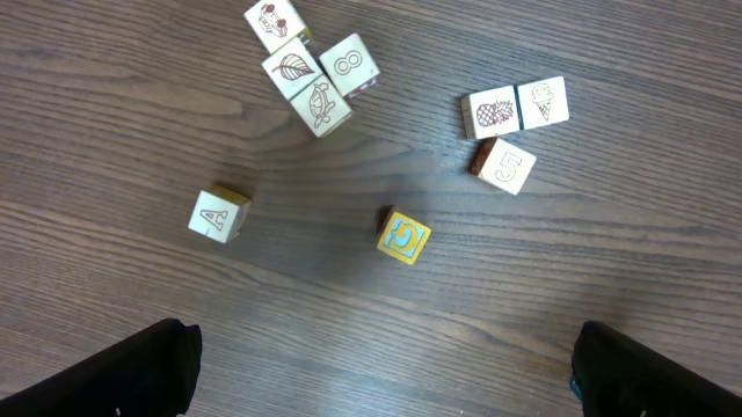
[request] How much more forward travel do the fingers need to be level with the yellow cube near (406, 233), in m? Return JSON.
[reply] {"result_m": 0.160}
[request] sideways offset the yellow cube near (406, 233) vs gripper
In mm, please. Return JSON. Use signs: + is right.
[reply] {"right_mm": 24}
